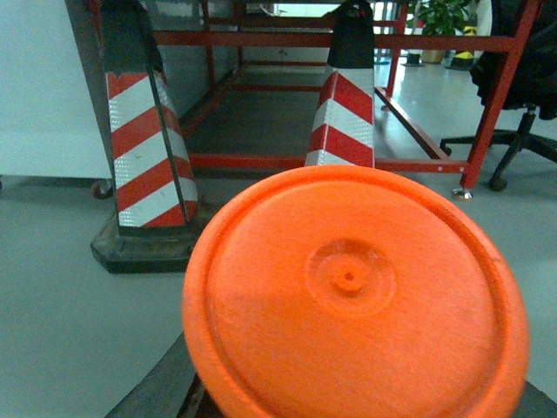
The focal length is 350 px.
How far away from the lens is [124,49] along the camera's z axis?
80.1cm

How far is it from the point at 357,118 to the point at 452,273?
0.906m

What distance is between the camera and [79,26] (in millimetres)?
1044

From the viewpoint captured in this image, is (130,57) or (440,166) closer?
(130,57)

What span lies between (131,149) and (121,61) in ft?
0.676

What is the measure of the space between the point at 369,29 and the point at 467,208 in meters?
0.791

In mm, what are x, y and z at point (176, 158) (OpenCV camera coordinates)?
(-290, -158, 934)

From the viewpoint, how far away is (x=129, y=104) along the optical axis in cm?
84.5

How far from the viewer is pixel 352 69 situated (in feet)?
2.832

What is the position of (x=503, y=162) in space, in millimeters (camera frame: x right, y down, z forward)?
(901, -226, 1432)

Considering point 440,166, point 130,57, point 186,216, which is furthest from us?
point 440,166

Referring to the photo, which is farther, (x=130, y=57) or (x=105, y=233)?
(x=105, y=233)

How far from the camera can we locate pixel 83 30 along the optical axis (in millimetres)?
1063

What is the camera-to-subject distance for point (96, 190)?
4.285 feet

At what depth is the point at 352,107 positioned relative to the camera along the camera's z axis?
2.957 feet

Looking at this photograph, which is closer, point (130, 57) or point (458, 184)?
point (130, 57)

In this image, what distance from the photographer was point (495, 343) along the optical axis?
0.201 feet

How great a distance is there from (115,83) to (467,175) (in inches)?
47.95

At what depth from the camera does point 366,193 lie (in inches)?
2.68

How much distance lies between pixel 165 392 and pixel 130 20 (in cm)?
92.2

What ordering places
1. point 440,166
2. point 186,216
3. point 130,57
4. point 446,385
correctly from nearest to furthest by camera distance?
1. point 446,385
2. point 130,57
3. point 186,216
4. point 440,166

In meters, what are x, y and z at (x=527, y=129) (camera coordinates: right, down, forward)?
(1.072, -0.388, 1.531)

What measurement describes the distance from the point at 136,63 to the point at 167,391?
0.902 m
